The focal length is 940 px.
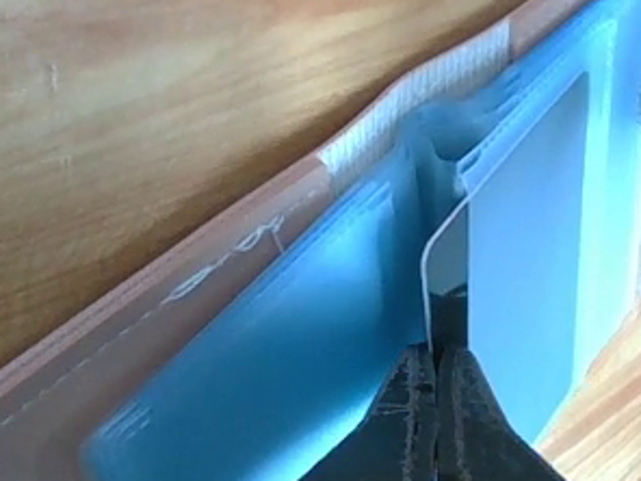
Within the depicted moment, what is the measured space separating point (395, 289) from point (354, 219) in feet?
0.056

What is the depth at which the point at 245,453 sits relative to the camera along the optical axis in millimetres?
133

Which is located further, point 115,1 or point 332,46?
point 332,46

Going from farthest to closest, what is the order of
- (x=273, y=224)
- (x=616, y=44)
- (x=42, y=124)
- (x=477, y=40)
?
(x=616, y=44) → (x=477, y=40) → (x=273, y=224) → (x=42, y=124)

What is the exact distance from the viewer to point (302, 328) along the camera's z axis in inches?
5.24

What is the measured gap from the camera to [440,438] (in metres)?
0.103

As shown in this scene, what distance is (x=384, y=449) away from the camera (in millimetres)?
99

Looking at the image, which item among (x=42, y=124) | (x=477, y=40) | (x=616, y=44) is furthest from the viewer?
(x=616, y=44)

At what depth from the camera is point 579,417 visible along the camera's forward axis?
25.6 centimetres

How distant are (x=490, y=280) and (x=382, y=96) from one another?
41mm

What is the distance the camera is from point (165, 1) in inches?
4.19

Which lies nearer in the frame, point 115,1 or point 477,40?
point 115,1

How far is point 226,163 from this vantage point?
12.2cm

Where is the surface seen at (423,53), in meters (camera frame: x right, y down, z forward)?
(0.016, -0.028, 0.142)

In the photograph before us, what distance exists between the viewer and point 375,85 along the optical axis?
137 mm

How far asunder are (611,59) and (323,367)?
8.1 cm

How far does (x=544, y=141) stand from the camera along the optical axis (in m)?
0.159

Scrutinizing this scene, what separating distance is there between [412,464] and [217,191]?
0.152 ft

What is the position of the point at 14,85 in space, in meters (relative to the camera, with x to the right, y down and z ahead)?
(-0.030, -0.015, 0.098)

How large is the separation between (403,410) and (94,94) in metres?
0.050

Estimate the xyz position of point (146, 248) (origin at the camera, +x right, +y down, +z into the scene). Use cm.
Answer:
(-2.1, 0.1, 11.8)

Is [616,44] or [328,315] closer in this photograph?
[328,315]

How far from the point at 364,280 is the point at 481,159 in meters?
0.027
